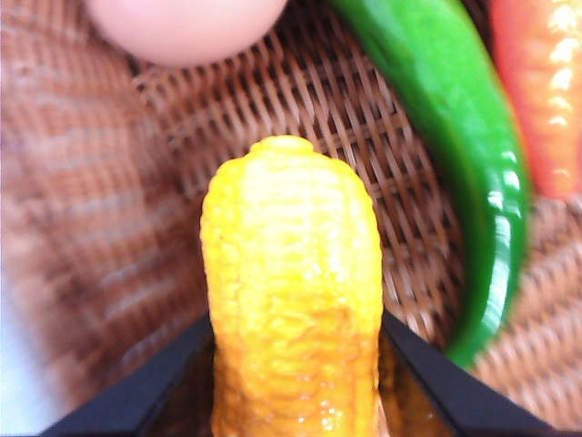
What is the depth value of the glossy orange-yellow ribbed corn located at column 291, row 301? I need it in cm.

8.7cm or so.

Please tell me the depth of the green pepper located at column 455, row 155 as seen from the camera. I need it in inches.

Somewhere near 5.0in.

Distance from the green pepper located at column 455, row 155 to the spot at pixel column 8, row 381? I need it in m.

They're about 0.198m apart.

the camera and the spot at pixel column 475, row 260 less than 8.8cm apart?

no

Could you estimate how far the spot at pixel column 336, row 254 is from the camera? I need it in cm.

I'd say 8.9cm.

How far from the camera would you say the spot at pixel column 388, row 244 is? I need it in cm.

It's about 15.2cm away.

